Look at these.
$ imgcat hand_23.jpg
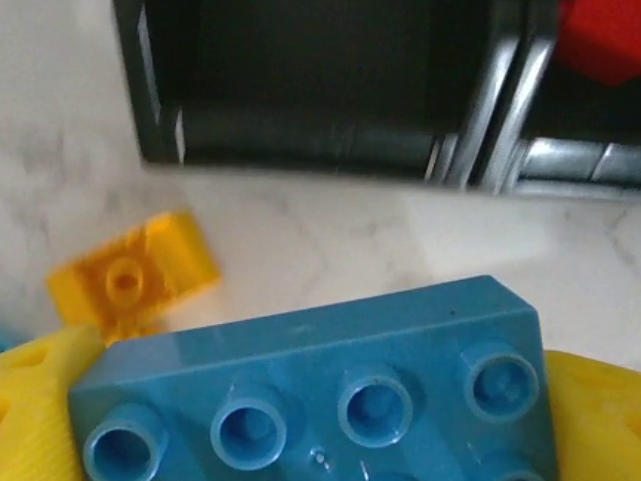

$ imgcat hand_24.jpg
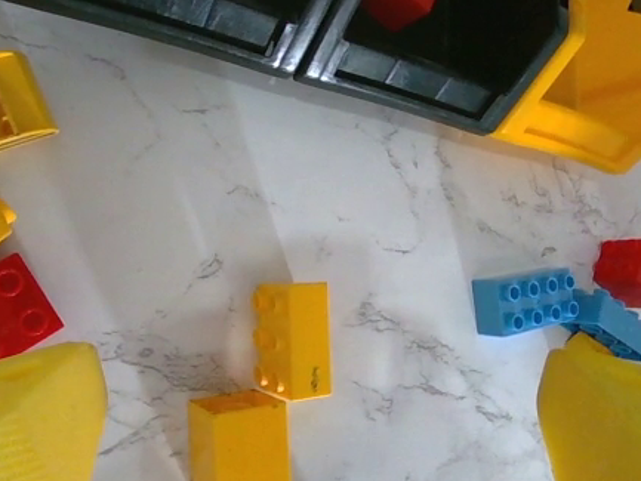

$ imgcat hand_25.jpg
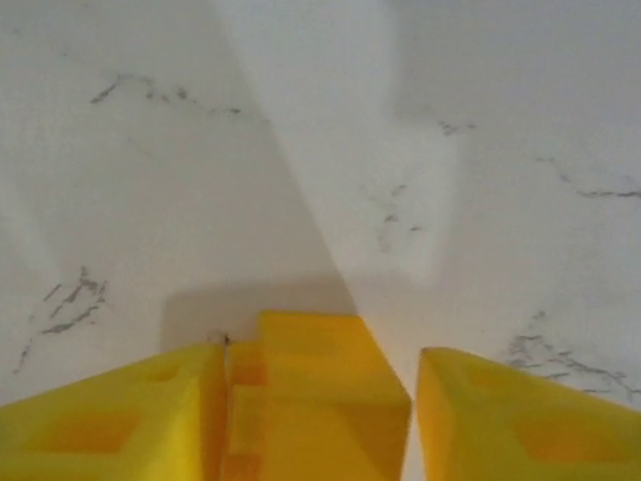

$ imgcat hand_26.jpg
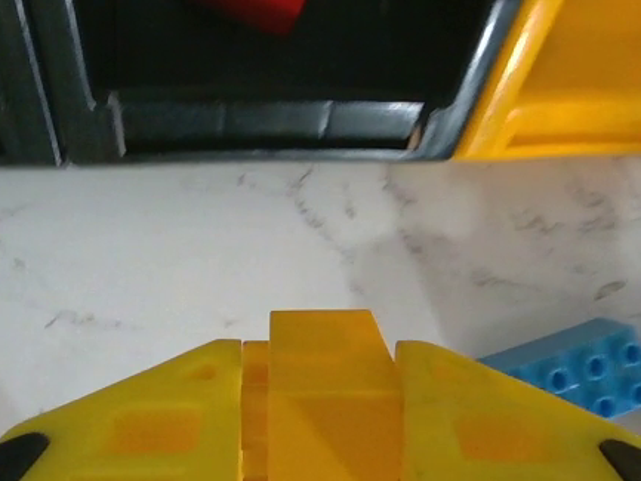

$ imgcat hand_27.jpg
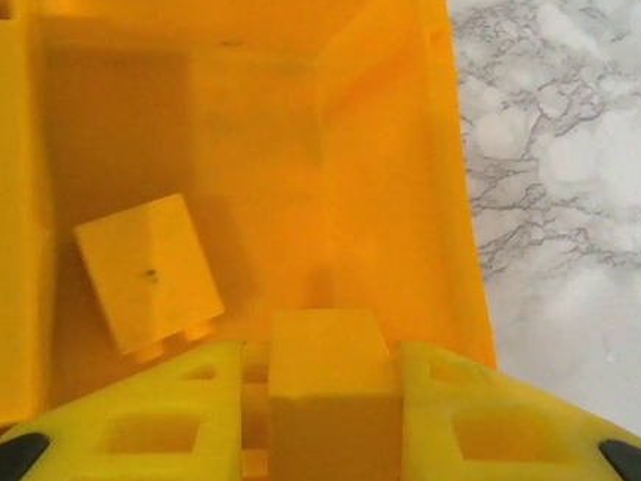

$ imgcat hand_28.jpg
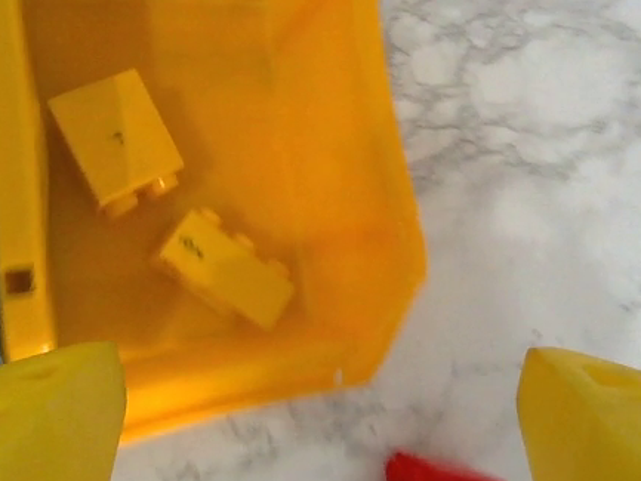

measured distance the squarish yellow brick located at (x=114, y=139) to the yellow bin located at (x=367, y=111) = 8.6 centimetres
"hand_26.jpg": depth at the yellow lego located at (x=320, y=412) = 7.4 centimetres
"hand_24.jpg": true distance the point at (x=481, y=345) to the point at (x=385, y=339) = 6.8 centimetres
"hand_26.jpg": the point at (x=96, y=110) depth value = 15.1 centimetres
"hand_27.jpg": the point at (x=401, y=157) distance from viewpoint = 17.3 centimetres
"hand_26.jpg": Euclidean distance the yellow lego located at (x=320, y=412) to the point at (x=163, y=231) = 14.3 centimetres
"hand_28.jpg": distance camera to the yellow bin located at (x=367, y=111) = 18.7 centimetres
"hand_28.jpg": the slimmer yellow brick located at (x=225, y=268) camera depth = 20.6 centimetres
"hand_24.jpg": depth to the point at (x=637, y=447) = 6.9 centimetres
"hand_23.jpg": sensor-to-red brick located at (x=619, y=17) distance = 21.5 centimetres
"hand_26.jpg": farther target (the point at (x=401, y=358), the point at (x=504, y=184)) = the point at (x=504, y=184)
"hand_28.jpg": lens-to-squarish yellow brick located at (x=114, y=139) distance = 19.4 centimetres
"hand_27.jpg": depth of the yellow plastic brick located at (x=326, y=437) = 7.6 centimetres
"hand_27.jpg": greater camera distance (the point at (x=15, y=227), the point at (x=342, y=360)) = the point at (x=15, y=227)
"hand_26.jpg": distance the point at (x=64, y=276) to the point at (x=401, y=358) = 14.9 centimetres
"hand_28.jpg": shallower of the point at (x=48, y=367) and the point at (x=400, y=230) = the point at (x=48, y=367)
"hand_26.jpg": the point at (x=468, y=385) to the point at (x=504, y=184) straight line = 16.7 centimetres
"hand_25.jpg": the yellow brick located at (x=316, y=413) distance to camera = 8.0 centimetres
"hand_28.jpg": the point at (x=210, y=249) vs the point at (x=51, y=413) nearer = the point at (x=51, y=413)
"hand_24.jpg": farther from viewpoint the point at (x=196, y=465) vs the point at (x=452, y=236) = the point at (x=452, y=236)
